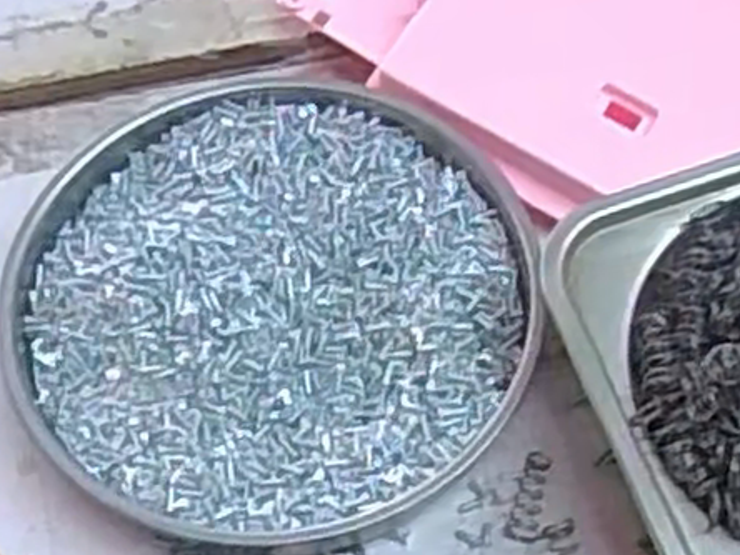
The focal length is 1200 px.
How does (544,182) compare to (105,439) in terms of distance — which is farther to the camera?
(544,182)

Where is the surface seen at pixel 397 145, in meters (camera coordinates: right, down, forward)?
(0.008, -0.037, 0.339)

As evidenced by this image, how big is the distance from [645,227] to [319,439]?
96mm

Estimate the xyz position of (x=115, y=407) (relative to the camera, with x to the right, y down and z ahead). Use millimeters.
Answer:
(-63, 33, 300)

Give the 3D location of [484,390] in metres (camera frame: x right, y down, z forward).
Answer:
(0.029, 0.028, 0.300)

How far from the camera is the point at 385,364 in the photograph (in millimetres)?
310

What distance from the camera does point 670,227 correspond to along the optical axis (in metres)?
0.288

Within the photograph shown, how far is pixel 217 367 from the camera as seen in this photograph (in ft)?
1.005

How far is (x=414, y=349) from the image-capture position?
12.19 inches

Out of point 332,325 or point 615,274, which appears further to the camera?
point 332,325

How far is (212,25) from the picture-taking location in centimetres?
37.8

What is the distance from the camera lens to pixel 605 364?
0.900ft

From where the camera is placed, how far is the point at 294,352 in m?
0.313

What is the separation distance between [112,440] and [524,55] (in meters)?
0.187

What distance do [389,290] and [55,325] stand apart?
8.7 centimetres

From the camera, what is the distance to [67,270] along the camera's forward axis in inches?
12.56

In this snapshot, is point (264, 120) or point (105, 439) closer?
point (105, 439)

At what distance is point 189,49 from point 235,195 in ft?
0.216

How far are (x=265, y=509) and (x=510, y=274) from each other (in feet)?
0.294

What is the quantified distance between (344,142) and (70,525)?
127mm

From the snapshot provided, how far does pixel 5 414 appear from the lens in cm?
31.3
